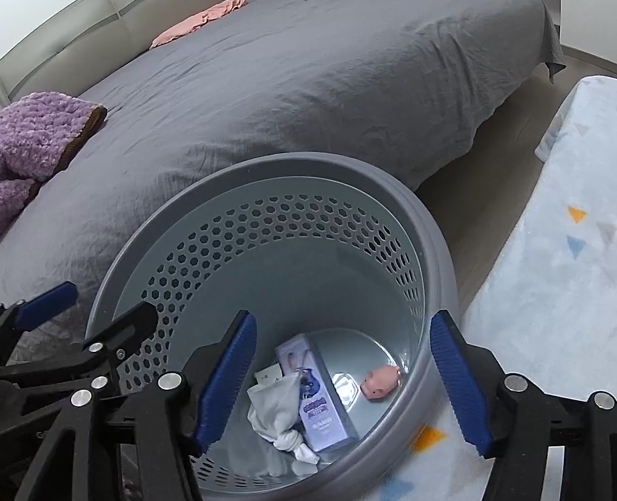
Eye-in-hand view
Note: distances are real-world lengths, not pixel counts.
need distance the point at <373, 379> to the point at <199, 286> -> 22.3cm
24cm — is the point at <369, 134> closer than that to the camera? -> No
need distance the point at <273, 96> to the point at <105, 196> -> 23.3cm
The point at <199, 286> is how far from the camera? -> 31.8cm
Straight-line distance, the point at <376, 488> to the point at <394, 99>? -> 46.4cm
Can you tell how far the point at <376, 488> is from the camera? -> 11.5cm
What depth does the camera see the point at <273, 96> at? -> 36.1cm
